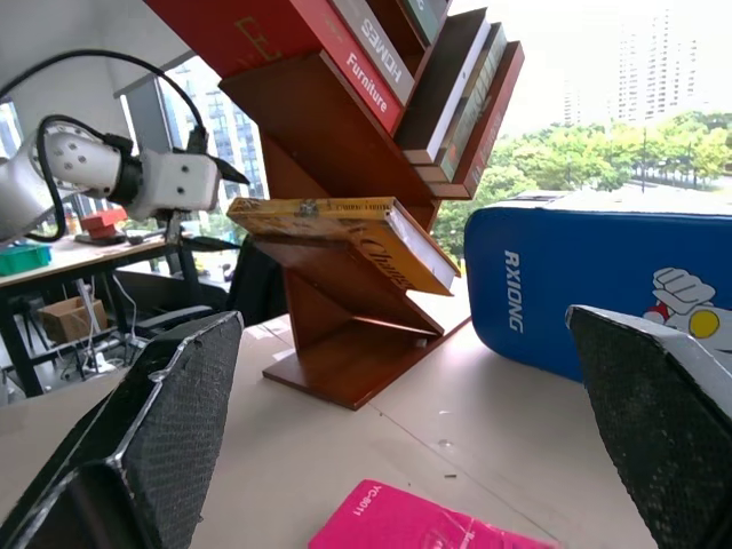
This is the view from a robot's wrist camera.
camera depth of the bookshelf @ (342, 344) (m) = 0.553
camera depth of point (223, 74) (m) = 0.454
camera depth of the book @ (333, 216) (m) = 0.362
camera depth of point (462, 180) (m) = 0.462
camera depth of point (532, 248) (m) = 0.405
